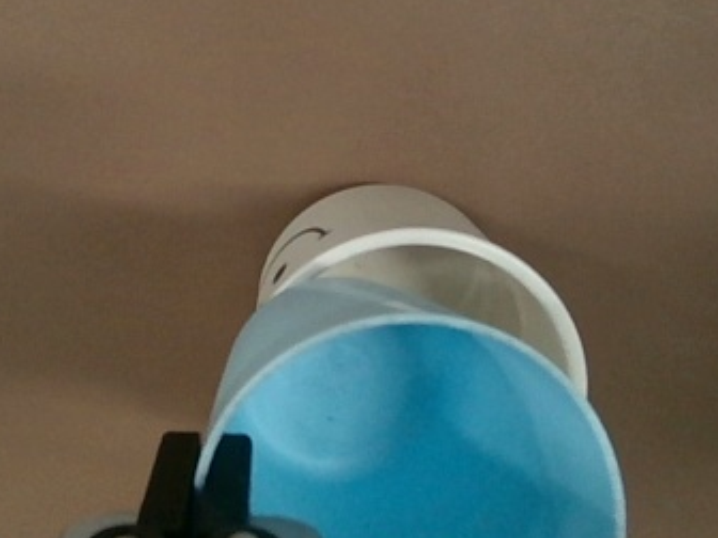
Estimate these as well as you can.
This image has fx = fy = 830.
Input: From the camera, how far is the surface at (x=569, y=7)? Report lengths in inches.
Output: 11.3
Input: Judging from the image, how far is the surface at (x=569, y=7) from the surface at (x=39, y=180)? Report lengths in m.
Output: 0.196
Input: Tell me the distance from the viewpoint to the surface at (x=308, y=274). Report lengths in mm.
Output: 221
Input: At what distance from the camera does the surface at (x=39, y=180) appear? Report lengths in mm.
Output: 286
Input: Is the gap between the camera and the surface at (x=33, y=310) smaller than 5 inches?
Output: no
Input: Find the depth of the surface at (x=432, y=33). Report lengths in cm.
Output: 28.5
